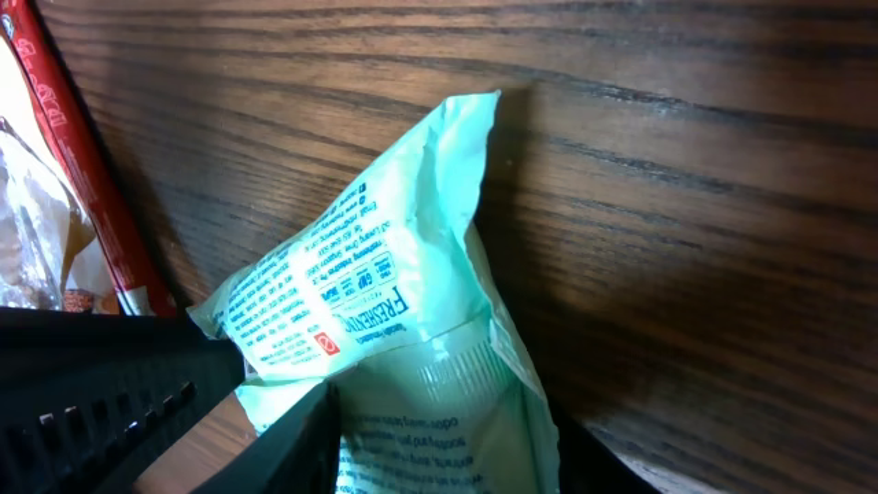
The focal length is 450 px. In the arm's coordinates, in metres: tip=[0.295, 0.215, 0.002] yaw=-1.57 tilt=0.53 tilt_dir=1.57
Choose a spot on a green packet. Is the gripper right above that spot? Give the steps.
Green packet: at (366, 309)
Where the gripper would land: (434, 408)
Gap right in the image: about -0.010 m
Gap up in the image: about 0.025 m
Image right, in the arm's axes = (cos(yaw), sin(yaw)) = (cos(-1.57), sin(-1.57)) = (0.001, -1.000)
Image up, in the arm's axes = (-sin(yaw), cos(yaw)) = (1.000, 0.001)
Move = gap right * image right + gap up * image up = -0.010 * (0.001, -1.000) + 0.025 * (1.000, 0.001) = (0.025, 0.010) m
Goal = tip + move = (0.295, 0.215) + (0.025, 0.010) = (0.320, 0.225) m
Length of the move = sqrt(0.025^2 + 0.010^2) = 0.027 m
Lined up (within 0.02 m)? 0.027 >= 0.02, so no
